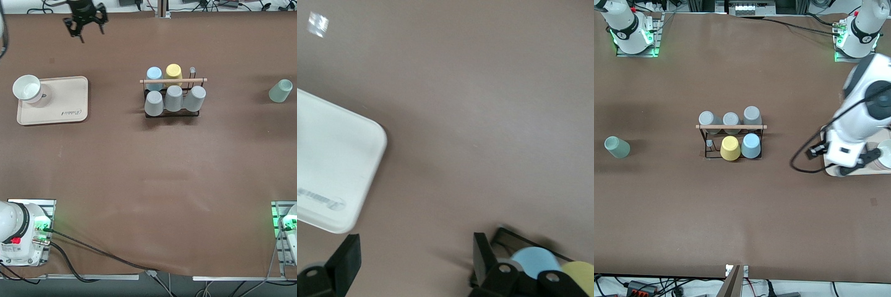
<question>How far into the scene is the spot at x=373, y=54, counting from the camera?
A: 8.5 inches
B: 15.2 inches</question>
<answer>B</answer>
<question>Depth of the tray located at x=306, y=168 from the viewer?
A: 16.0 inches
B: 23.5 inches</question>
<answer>A</answer>
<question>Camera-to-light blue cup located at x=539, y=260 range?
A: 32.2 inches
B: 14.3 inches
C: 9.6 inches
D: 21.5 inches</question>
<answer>B</answer>
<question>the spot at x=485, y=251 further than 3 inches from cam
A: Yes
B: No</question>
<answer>A</answer>
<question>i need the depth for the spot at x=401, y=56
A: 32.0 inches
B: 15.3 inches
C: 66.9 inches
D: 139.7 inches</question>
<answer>B</answer>
